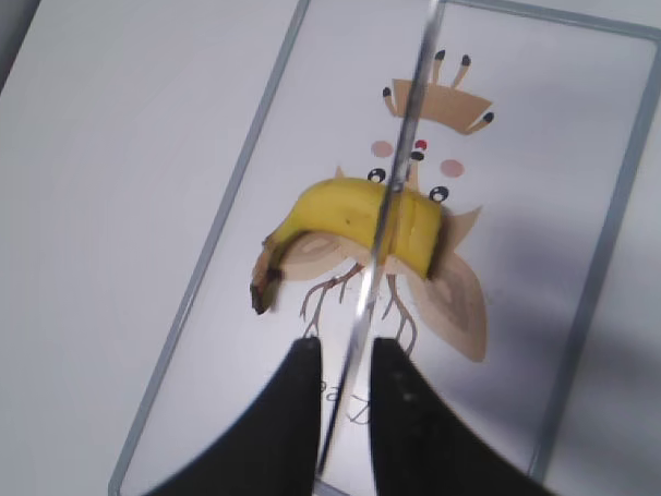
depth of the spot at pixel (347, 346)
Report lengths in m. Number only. 0.308
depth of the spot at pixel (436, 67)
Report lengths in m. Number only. 0.322
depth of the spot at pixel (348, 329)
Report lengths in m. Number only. 0.309
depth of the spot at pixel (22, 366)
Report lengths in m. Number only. 0.368
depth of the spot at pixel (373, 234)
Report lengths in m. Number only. 0.286
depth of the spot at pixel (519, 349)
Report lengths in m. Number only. 0.285
